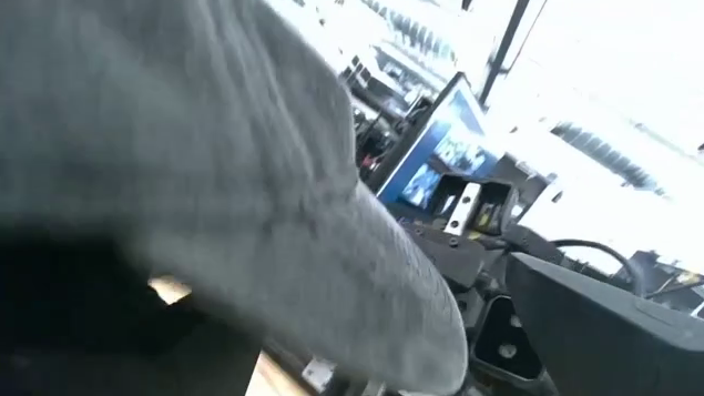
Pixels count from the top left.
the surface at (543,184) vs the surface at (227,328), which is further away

the surface at (543,184)

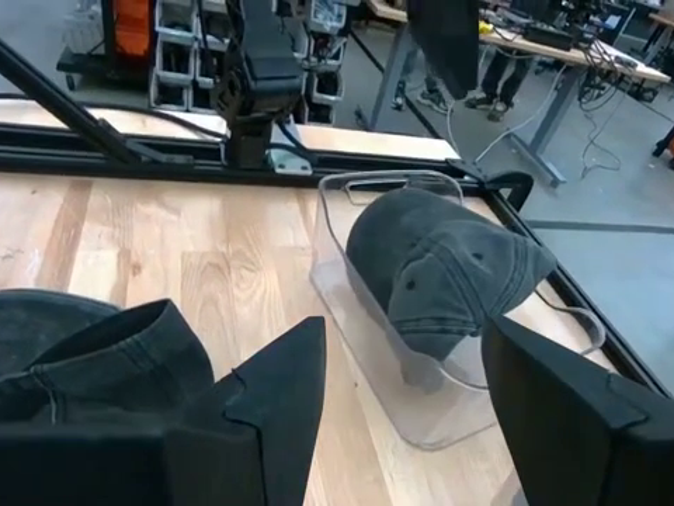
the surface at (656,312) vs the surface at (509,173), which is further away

the surface at (656,312)

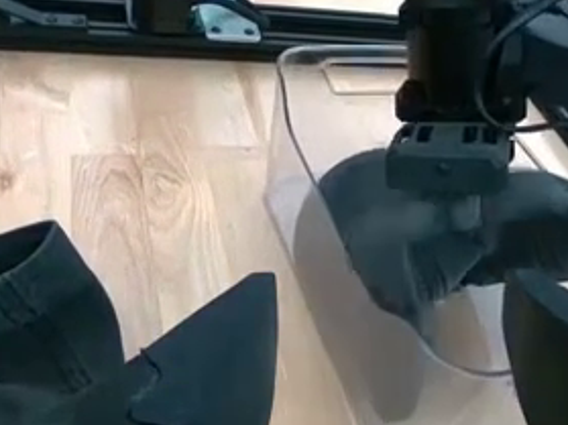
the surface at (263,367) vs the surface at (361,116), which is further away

the surface at (361,116)

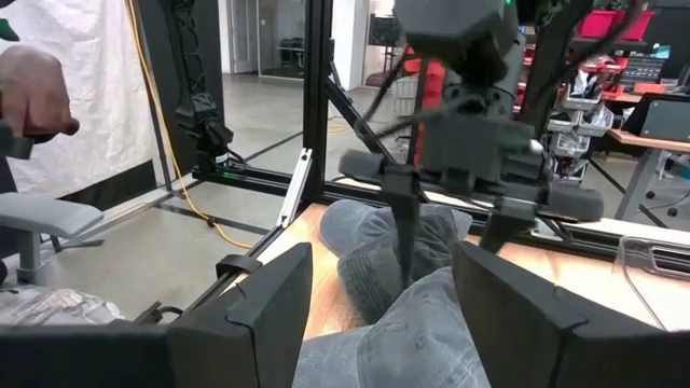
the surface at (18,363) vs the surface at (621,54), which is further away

the surface at (621,54)

